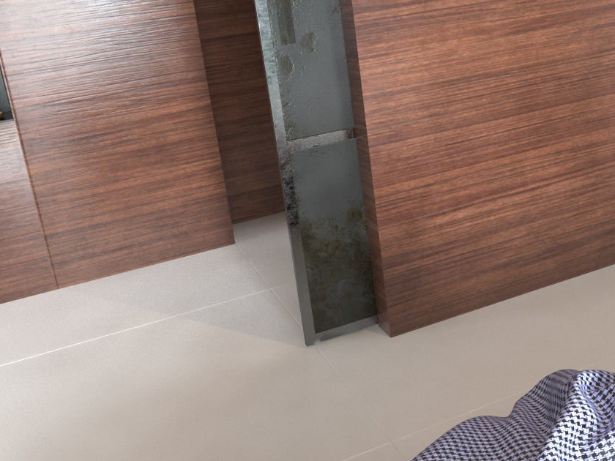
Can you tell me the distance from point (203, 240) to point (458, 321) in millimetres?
1413

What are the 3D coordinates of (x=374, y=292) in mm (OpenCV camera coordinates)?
(232, 211, 2275)

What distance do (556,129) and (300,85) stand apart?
0.94 meters

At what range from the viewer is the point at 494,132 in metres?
2.15

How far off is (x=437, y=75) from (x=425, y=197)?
403 mm

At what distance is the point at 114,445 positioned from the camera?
1.91 m

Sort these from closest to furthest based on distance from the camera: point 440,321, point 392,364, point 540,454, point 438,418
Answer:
point 540,454 → point 438,418 → point 392,364 → point 440,321

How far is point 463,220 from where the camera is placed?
2.20 meters

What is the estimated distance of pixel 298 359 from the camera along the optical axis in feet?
7.18

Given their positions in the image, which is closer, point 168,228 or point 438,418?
point 438,418

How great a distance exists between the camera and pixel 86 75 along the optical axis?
110 inches

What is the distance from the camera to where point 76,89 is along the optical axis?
2.80m

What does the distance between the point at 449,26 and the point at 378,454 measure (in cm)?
126

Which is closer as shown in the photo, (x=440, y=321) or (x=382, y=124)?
(x=382, y=124)

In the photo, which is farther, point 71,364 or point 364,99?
point 71,364

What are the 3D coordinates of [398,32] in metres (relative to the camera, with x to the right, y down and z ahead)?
(0.28, -0.60, 1.92)

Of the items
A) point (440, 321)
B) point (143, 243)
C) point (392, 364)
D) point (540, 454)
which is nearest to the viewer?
point (540, 454)

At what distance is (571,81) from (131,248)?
2.05 meters

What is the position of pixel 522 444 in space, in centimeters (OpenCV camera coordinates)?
(31, 31, 98)

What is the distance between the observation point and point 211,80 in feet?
10.8

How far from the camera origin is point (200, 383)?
7.03 ft

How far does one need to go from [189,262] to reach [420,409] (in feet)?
5.14

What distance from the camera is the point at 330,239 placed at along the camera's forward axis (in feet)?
7.07
